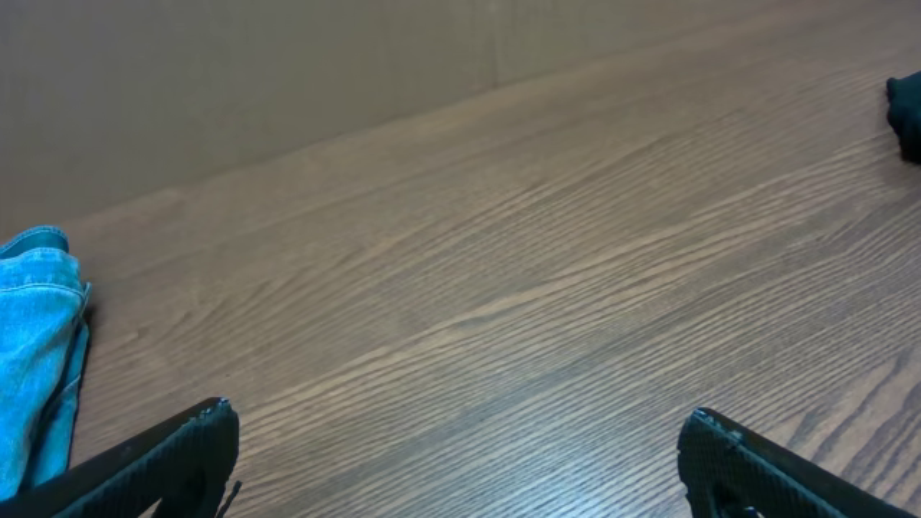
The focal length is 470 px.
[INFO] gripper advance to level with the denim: 212mm
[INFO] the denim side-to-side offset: Left by 294mm
